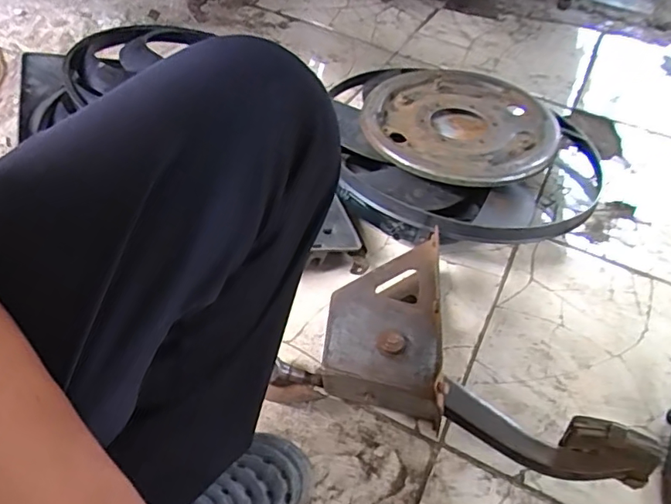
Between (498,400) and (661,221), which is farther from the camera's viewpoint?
(661,221)

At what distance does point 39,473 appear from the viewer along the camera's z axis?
0.238 metres

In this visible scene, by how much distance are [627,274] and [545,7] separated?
0.648 metres

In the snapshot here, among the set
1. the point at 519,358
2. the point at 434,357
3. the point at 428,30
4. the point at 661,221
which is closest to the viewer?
the point at 434,357

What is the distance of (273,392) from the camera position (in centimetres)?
63.7

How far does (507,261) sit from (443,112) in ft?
0.801

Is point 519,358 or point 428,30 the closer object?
point 519,358

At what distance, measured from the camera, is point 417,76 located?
0.840m

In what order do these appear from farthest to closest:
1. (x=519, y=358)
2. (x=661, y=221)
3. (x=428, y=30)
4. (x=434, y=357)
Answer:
(x=428, y=30), (x=661, y=221), (x=519, y=358), (x=434, y=357)

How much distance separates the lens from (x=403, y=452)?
1.961 ft

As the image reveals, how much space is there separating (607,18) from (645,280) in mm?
606

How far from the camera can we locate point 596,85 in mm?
1023

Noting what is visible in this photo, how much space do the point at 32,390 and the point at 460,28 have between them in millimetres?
1092

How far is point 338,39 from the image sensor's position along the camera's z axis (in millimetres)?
1124

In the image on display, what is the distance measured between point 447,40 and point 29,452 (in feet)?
3.483

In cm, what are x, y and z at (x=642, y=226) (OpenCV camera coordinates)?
(45.7, -3.7, 79.8)

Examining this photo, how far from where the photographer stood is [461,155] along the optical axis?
73.4 cm

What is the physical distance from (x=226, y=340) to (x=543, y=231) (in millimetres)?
479

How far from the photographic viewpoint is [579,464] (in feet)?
1.691

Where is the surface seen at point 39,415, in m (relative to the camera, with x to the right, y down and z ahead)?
(-0.138, 0.077, 0.251)

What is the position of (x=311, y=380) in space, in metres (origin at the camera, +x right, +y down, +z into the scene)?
(-0.029, 0.154, 0.642)

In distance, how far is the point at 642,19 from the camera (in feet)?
3.480

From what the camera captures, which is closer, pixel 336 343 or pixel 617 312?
pixel 336 343
